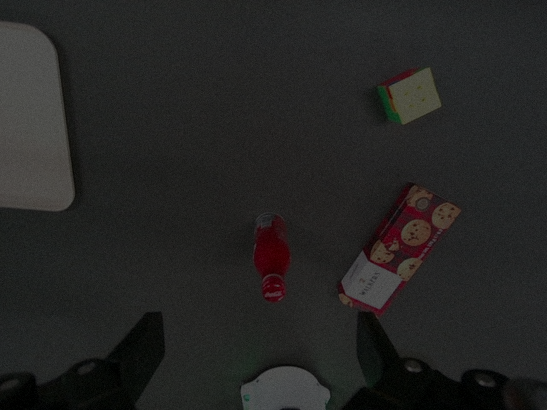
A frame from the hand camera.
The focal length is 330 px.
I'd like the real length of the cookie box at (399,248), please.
23.4 cm

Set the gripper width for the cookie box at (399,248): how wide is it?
9.3 cm

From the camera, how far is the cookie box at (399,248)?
54.4 cm

